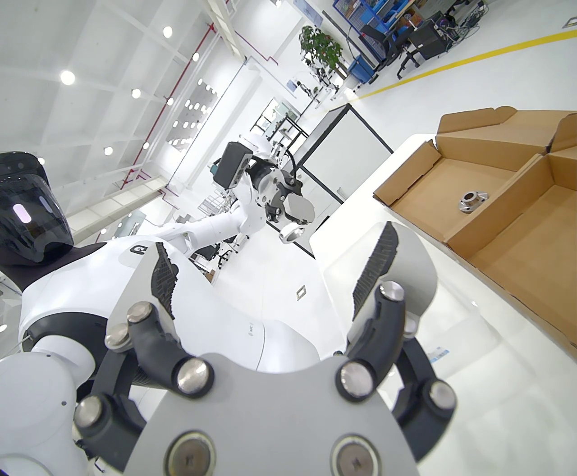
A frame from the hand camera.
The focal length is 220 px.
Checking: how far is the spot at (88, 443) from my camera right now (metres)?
0.047 metres from the camera.
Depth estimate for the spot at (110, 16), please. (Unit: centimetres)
Approximately 296.8 centimetres.
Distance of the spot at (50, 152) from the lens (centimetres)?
Roughly 364.1 centimetres from the viewpoint.
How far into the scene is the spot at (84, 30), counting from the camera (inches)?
Somewhere near 110.4 inches.
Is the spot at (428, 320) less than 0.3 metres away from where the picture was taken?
no
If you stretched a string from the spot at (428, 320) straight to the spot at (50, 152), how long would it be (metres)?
5.631 metres or so.
